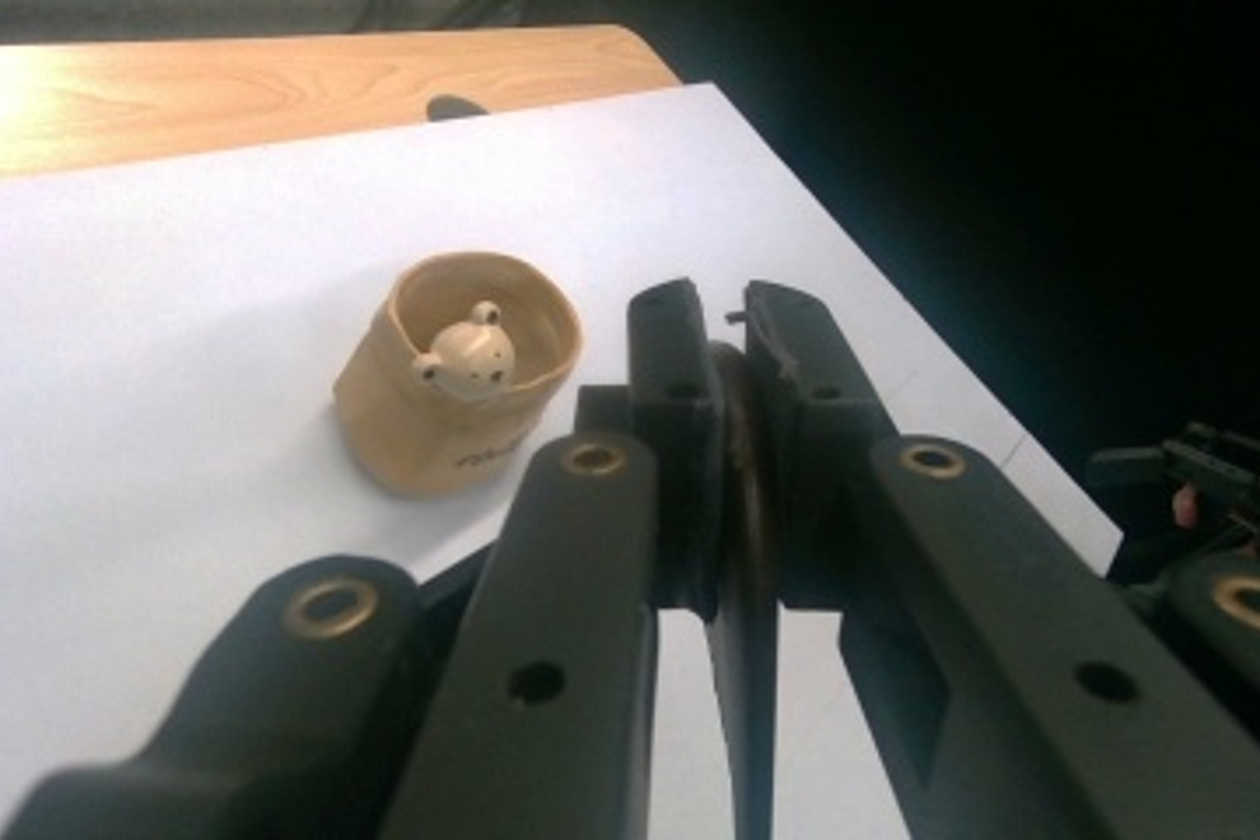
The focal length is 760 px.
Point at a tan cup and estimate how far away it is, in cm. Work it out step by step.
Location: (435, 442)
Opposite edges: (382, 484), (524, 263)
Size in the image = sqrt((524 - 382)**2 + (484 - 263)**2) = 263 px
Real size ~ 10.6 cm
Distance = focal length * real size / size in the image = 760 * 10.6 / 263 = 30.6 cm
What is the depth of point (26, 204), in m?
0.304
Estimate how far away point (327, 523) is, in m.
0.297
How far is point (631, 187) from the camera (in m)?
0.515
